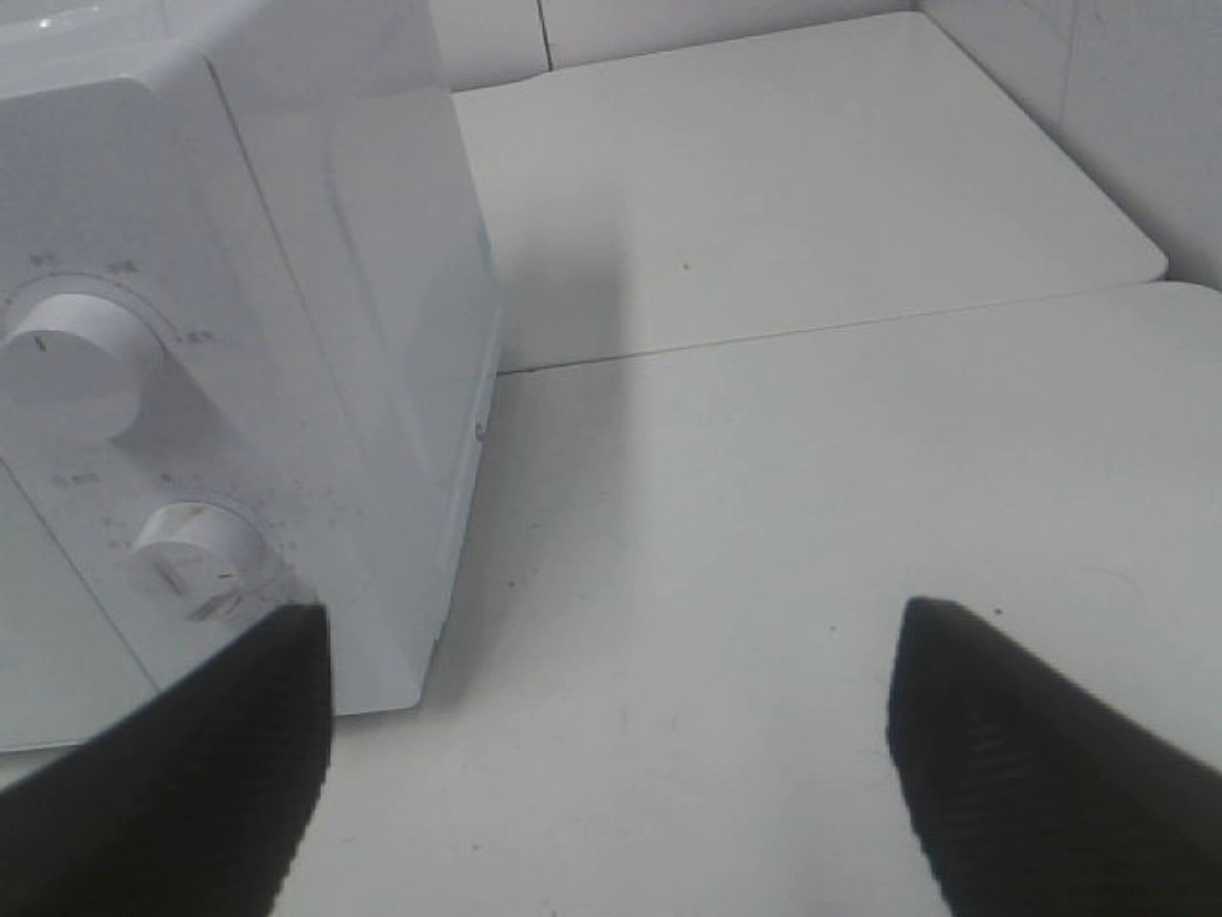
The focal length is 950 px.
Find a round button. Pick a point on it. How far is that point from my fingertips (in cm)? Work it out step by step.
Where the fingertips would meet: pixel (612, 669), depth ≈ 12.0 cm
Round button: pixel (79, 362), depth ≈ 24.8 cm
Ahead = object depth - fingertip depth = 24.8 - 12.0 = 12.8 cm
Right of the fingertips ≈ -13.7 cm
Down from the fingertips ≈ -4.7 cm
Distance = √(ahead² + right² + down²) = √(12.8² + (-13.7)² + (-4.7)²) = 19.3 cm
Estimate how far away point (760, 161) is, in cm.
76.7
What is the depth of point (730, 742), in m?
0.34
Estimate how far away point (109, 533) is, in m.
0.30
